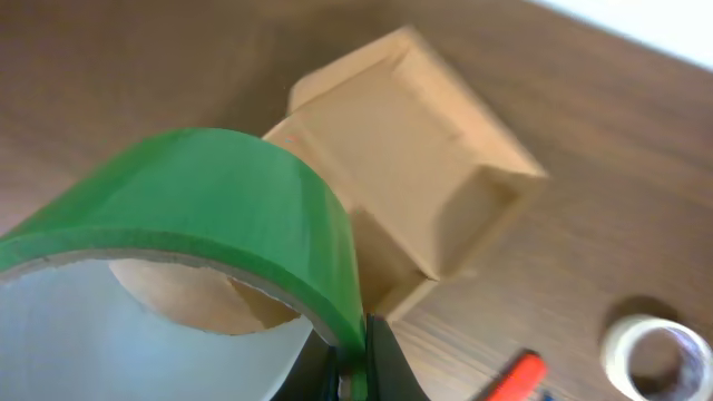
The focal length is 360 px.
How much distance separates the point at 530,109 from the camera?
1.326 feet

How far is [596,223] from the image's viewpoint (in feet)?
1.282

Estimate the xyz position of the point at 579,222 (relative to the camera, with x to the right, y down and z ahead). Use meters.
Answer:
(0.247, 0.025, 0.392)

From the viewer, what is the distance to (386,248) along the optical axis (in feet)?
1.305

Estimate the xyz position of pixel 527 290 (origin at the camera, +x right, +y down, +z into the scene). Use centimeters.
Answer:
(18.8, 9.8, 38.8)

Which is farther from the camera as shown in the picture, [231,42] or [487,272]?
[231,42]

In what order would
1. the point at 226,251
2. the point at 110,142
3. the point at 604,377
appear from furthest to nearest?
the point at 110,142 > the point at 604,377 > the point at 226,251

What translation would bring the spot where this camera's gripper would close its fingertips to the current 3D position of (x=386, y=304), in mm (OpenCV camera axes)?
(35, 77, 290)

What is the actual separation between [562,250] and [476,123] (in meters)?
0.171

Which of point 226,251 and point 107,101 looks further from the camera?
point 107,101

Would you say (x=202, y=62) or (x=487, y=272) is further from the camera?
(x=202, y=62)

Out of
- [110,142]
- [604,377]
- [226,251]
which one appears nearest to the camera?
[226,251]

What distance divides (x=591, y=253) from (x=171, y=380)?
415 millimetres

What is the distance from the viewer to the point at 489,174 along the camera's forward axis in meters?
0.371

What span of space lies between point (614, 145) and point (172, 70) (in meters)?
0.514

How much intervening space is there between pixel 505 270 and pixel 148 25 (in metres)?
0.505

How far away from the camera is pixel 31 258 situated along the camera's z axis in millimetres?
65

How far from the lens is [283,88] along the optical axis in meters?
0.419

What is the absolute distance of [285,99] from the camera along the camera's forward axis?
418 mm

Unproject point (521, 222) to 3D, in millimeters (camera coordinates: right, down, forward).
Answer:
(184, 25, 394)

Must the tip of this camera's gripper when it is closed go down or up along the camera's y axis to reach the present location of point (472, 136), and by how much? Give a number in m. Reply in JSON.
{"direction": "up", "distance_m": 0.098}

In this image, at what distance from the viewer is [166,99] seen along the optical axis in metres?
0.425

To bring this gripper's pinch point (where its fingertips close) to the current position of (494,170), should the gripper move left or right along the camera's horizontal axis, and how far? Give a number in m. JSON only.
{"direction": "right", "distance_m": 0.145}

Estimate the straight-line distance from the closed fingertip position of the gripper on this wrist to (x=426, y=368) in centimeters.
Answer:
33.5

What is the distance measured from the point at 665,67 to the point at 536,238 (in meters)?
0.243

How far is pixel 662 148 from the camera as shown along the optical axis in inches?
15.51
